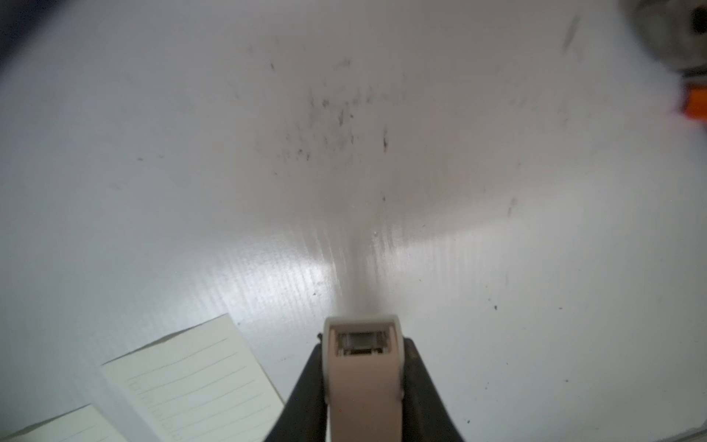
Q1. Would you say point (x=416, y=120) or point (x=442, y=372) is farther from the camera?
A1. point (x=442, y=372)

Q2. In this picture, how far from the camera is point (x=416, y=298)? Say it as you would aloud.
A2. fourteen centimetres

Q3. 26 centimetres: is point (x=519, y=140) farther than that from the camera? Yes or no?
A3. no

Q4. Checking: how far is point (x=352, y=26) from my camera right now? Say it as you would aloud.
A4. ten centimetres

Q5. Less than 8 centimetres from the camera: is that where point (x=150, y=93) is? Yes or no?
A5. no

